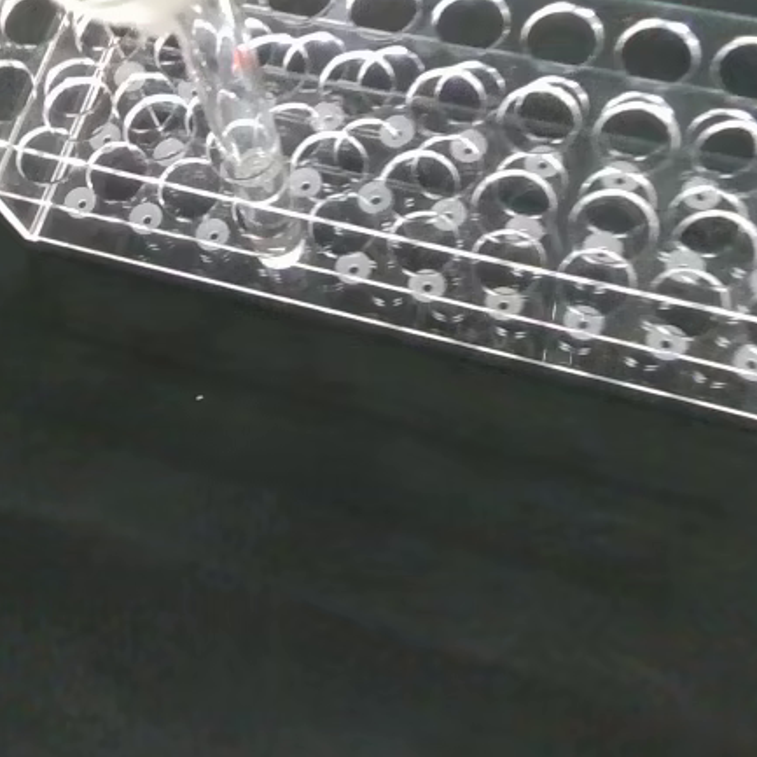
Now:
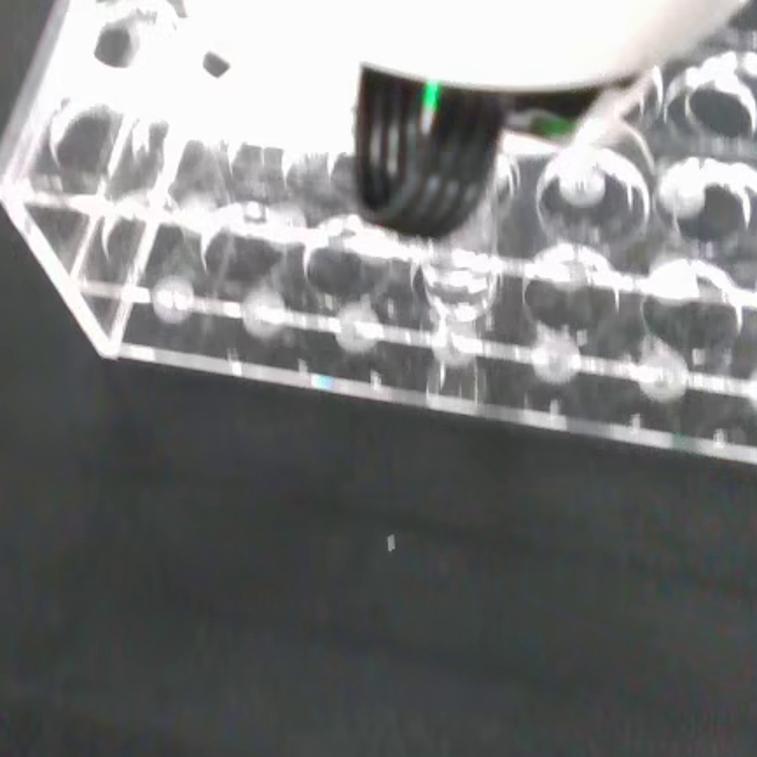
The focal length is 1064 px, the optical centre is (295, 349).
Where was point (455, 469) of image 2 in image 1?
[262, 348]
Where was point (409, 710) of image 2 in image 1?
[203, 514]
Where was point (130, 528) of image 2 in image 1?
[23, 376]
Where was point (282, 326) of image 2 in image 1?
[157, 234]
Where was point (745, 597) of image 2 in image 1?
[450, 451]
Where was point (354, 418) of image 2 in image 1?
[194, 305]
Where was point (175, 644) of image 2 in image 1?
[47, 459]
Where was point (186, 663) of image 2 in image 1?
[53, 473]
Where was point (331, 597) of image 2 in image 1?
[160, 434]
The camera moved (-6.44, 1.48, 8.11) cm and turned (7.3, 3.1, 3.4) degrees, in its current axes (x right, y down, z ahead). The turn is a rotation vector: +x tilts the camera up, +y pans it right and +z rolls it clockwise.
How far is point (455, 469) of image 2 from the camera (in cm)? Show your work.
Match in image 1: (262, 348)
Lens distortion: small
Corrected for the turn = (262, 348) rotated by (-7.3, -3.1, -3.4) degrees = (208, 488)
Shift in x = 208 - 455 = -247 px
Pixels from centre = 208 - 295 = -87 px
Depth = (focal length * move right - pixels from centre * move ahead) / shift = (1064 * (-6.44) - (-87) * 8.11) / (-247) = (-6852.16 - (-705.57)) / (-247) = -6146.59 / (-247) = 24.9 cm
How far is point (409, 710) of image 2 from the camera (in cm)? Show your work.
Match in image 1: (203, 514)
Lens distortion: small
Corrected for the turn = (203, 514) rotated by (-7.3, -3.1, -3.4) degrees = (156, 665)
Shift in x = 156 - 409 = -253 px
Pixels from centre = 156 - 295 = -139 px
Depth = (focal length * move right - pixels from centre * move ahead) / shift = (1064 * (-6.44) - (-139) * 8.11) / (-253) = (-6852.16 - (-1127.29)) / (-253) = -5724.87 / (-253) = 22.6 cm
